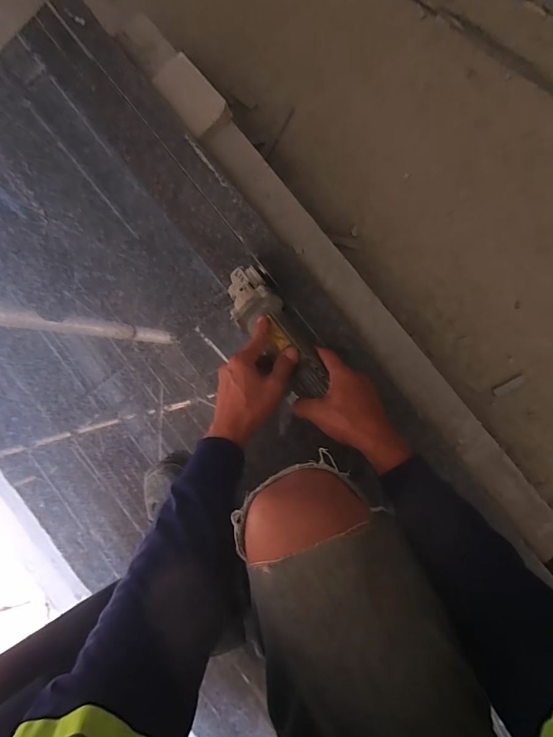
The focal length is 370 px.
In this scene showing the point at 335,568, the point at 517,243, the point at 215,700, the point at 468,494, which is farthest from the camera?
the point at 517,243

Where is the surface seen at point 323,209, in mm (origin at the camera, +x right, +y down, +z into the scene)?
(96, -328, 756)

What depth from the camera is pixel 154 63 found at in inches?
25.73

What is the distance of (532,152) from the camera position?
69.1 cm

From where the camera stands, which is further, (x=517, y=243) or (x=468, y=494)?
(x=517, y=243)

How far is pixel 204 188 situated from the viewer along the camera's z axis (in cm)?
60.6

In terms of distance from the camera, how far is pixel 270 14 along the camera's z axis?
0.776m

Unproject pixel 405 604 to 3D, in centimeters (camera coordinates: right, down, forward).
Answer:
(10.2, 18.7, 29.1)

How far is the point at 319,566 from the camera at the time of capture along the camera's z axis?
0.273 m

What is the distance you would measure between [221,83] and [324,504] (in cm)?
87.5

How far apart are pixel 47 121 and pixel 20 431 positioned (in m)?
0.551

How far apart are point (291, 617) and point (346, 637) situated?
4.2 centimetres

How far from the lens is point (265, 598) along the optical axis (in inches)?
11.34

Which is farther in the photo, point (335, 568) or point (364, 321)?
point (364, 321)

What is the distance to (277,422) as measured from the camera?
599 mm

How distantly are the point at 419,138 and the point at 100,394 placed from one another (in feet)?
2.577

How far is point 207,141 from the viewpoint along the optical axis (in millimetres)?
630

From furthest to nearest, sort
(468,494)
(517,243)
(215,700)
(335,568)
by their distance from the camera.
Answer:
1. (517,243)
2. (215,700)
3. (468,494)
4. (335,568)

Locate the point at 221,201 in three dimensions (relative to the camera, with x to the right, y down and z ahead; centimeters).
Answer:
(-9.1, -27.5, 60.3)

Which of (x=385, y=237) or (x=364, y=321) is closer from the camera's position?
(x=364, y=321)

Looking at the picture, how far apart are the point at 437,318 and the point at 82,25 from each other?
829 mm

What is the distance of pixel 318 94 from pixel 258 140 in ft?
0.500

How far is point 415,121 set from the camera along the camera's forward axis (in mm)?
736
